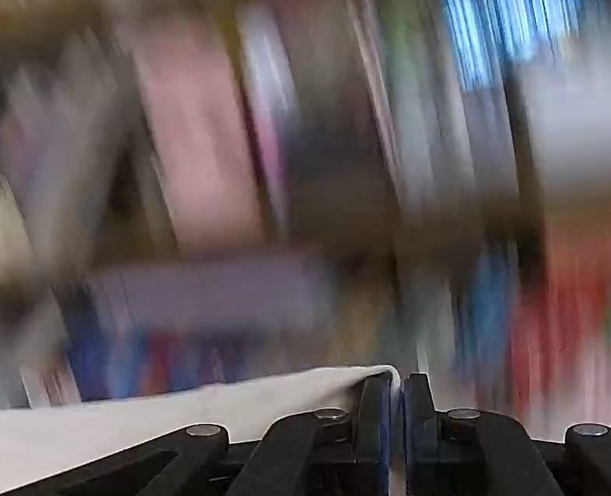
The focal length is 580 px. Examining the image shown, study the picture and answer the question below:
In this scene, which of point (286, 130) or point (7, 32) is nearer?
point (286, 130)

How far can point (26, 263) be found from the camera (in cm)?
63.2

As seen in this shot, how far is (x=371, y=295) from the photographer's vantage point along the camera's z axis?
0.58 m

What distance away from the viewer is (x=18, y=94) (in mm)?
625

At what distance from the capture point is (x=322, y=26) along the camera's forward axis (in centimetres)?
50.5

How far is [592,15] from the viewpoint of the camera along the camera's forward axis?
387 mm

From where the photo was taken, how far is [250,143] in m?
0.52

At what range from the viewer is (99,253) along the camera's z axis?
0.60 meters

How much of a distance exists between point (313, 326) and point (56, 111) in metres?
0.38

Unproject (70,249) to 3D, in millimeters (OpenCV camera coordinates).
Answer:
(-262, 2, 612)

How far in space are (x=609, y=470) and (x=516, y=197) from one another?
1.264ft

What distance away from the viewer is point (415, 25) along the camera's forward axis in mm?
426

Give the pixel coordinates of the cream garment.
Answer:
(46, 443)

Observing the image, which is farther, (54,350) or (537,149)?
(54,350)

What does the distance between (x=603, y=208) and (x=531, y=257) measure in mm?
85

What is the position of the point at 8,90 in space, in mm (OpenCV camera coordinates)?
(-369, -189, 630)

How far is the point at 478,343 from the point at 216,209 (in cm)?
27.7
